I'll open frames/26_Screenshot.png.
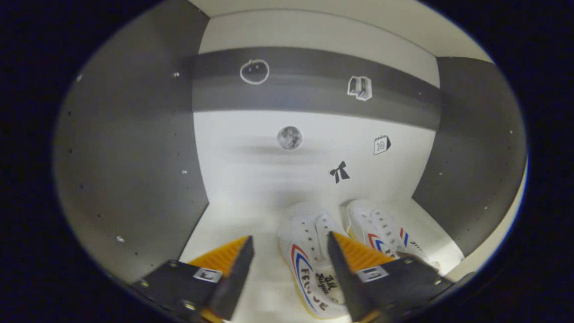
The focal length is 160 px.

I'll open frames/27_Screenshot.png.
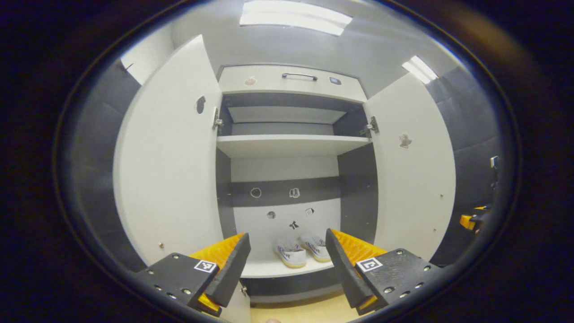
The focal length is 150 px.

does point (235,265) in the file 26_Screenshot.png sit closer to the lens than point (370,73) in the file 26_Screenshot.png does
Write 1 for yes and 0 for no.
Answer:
1
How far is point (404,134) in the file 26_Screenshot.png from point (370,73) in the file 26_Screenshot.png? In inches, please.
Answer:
4.6 inches
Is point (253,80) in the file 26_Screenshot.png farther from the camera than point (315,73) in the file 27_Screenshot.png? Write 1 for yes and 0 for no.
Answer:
0
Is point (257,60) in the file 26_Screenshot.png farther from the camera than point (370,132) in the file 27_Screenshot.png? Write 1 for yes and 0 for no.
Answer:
0
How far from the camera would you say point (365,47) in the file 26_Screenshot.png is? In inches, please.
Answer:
5.2 inches
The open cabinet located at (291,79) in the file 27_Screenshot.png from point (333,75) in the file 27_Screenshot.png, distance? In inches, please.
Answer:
7.3 inches
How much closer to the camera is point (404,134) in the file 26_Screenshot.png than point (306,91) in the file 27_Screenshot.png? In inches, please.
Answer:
7.0 inches
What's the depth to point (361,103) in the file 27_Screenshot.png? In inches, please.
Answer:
16.3 inches
